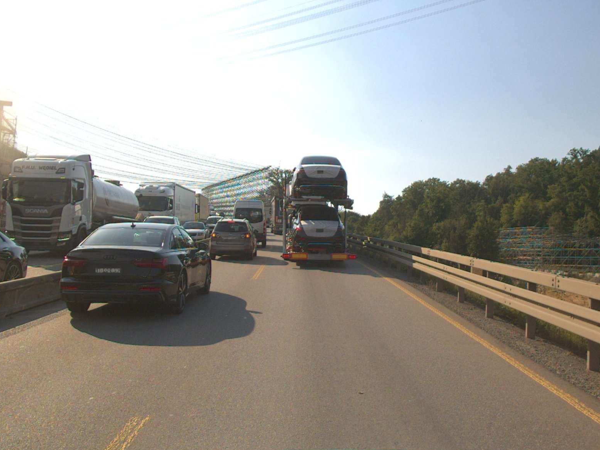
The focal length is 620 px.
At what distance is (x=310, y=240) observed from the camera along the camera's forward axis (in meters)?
20.8

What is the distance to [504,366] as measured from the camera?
6.46 metres

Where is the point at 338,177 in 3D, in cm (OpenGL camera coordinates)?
(128, 150, -2040)

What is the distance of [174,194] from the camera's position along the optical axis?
1806 inches

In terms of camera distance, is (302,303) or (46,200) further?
(46,200)

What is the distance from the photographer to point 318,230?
20678 mm

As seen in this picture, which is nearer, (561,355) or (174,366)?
(174,366)

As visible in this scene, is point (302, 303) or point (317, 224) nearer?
point (302, 303)

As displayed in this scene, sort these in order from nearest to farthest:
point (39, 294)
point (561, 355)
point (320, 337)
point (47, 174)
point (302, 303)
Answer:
point (561, 355) < point (320, 337) < point (39, 294) < point (302, 303) < point (47, 174)

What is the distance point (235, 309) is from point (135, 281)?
7.34 ft

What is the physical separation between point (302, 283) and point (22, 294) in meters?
7.02

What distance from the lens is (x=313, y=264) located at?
2179 cm

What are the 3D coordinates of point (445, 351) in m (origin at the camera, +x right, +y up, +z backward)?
(1.76, -1.46, -7.51)

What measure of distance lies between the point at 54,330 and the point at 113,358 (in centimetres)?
228

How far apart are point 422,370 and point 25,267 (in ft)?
29.9

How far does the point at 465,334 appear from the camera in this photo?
8.72 meters

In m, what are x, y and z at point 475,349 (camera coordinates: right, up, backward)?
(2.17, -1.46, -7.60)

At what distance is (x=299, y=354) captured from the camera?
736 centimetres

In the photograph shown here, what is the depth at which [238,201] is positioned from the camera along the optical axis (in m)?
35.3

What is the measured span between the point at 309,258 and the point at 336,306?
9.45m

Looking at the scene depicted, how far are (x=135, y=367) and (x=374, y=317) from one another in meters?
4.76

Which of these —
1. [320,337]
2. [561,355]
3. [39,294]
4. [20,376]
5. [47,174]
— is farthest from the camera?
[47,174]

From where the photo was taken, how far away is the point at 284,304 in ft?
38.3
